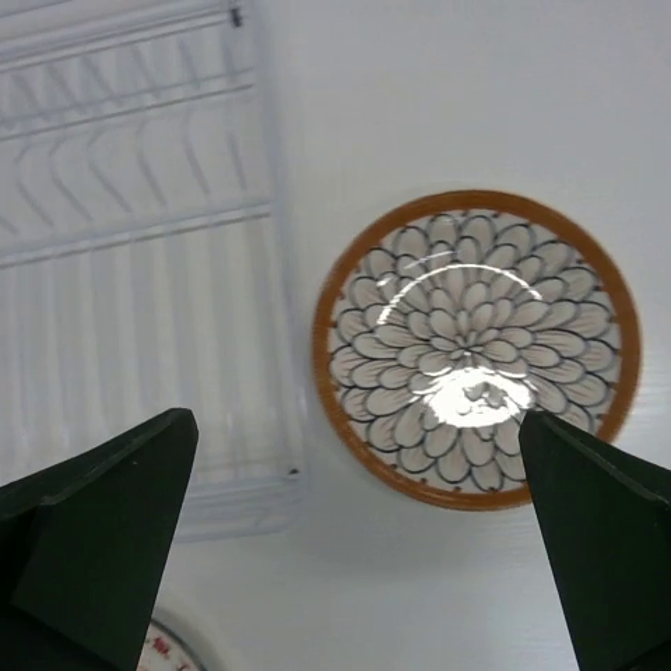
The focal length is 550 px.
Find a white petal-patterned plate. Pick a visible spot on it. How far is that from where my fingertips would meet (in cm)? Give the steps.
Where the fingertips would meet: at (351, 422), depth ≈ 14.9 cm
White petal-patterned plate: at (474, 311), depth ≈ 38.0 cm
Ahead = object depth − fingertip depth = 38.0 − 14.9 = 23.1 cm
Right of the fingertips ≈ 8.0 cm
Down from the fingertips ≈ -4.3 cm
Straight-line distance = √(ahead² + right² + down²) = √(23.1² + 8.0² + (-4.3)²) = 24.8 cm
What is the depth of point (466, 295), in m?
0.380
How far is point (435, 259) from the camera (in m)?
0.379
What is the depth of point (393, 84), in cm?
41.5
